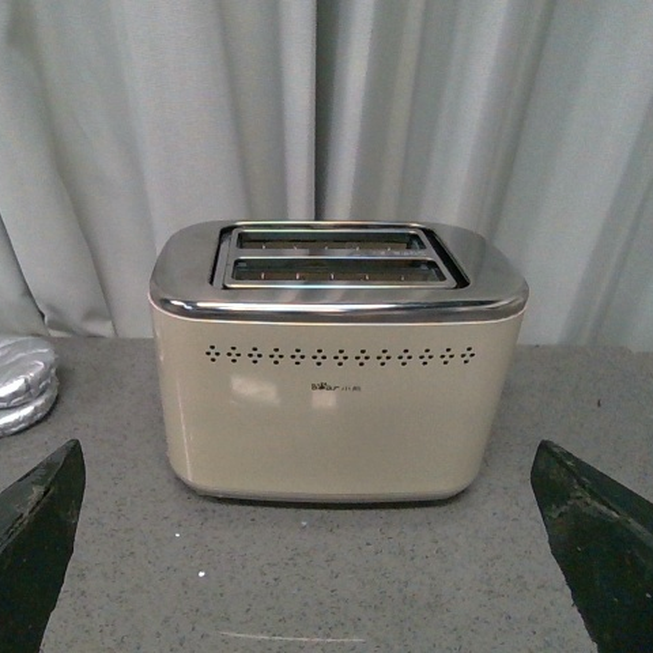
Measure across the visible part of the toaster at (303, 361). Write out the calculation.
Real span: about 22.6 cm
Edges: (157, 360), (508, 363)
Apparent span = sqrt((508 - 157)^2 + (363 - 360)^2) = 351 px
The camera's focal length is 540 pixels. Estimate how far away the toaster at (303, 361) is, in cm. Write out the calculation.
Depth = focal length * real span / apparent span = 540 * 22.6 / 351 = 34.8 cm
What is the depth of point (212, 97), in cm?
47.9
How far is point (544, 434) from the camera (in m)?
0.487
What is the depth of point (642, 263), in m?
0.598
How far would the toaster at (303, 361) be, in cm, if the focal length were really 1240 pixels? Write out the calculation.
Depth = focal length * real span / apparent span = 1240 * 22.6 / 351 = 79.8 cm
